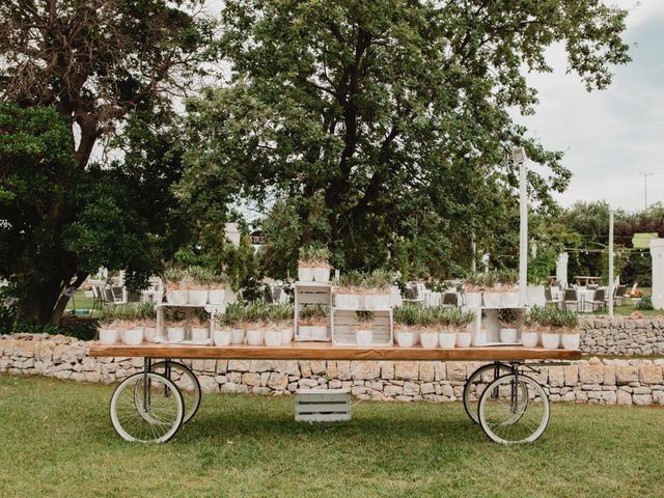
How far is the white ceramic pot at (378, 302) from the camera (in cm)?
516.0
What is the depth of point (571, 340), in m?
4.980
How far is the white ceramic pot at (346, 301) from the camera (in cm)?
516.4
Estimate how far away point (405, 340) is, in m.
5.078
